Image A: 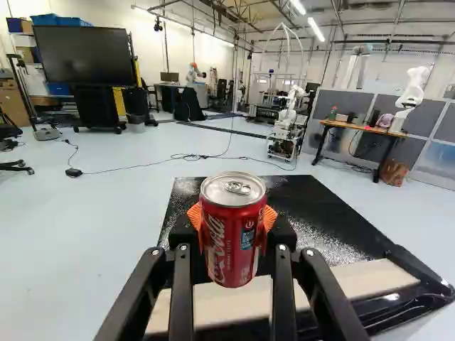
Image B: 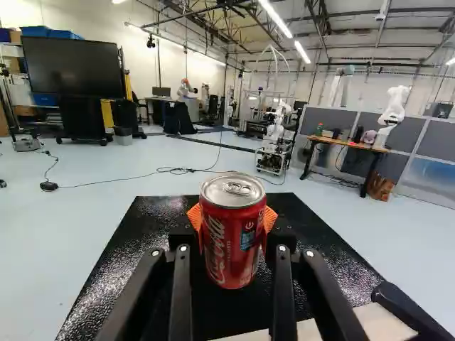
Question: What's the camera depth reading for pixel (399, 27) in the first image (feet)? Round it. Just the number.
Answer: 16

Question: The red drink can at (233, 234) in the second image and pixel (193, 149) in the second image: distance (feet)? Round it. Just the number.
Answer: 13

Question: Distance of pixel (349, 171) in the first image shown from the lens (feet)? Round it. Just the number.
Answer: 9

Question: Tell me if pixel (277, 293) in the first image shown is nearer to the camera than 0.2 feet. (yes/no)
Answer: no

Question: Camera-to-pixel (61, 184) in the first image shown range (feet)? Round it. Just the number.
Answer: 6

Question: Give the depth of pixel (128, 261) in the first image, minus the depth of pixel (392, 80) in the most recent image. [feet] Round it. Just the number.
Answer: -14

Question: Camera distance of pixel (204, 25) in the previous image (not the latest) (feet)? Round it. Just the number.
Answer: 19

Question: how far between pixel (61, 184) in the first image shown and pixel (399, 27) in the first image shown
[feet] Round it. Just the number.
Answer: 30

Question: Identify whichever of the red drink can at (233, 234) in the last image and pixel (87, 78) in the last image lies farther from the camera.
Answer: pixel (87, 78) in the last image

